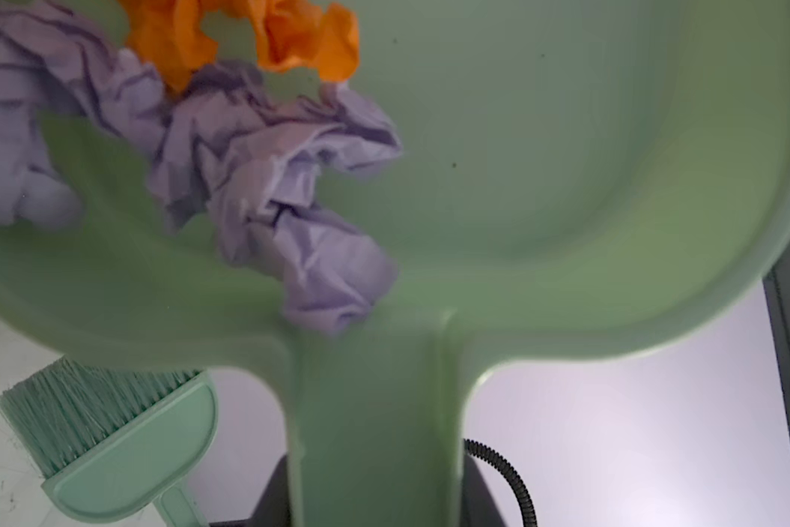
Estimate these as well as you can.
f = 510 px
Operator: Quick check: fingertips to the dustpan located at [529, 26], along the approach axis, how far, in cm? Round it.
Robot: ~4 centimeters
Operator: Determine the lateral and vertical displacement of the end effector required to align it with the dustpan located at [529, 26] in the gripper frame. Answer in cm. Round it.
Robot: 3 centimeters right / 7 centimeters up
